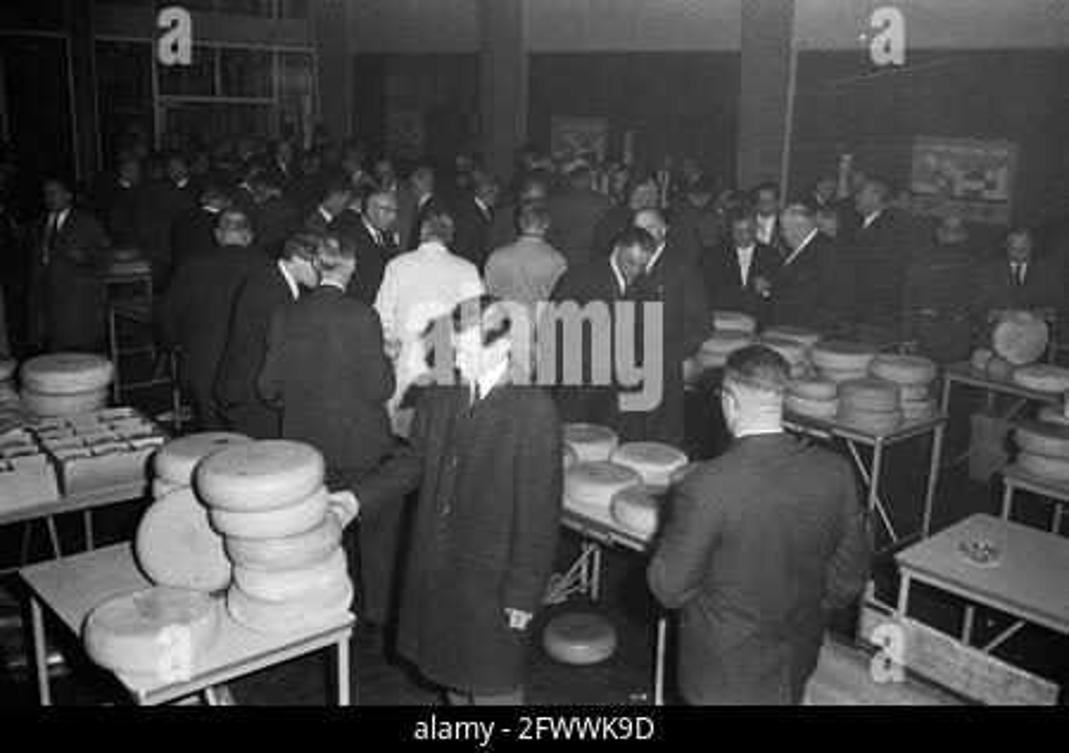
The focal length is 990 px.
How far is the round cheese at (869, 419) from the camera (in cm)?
562.9
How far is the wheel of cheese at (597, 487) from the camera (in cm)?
442.6
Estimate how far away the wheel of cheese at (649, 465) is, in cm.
462.5
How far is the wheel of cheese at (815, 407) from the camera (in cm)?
587.5
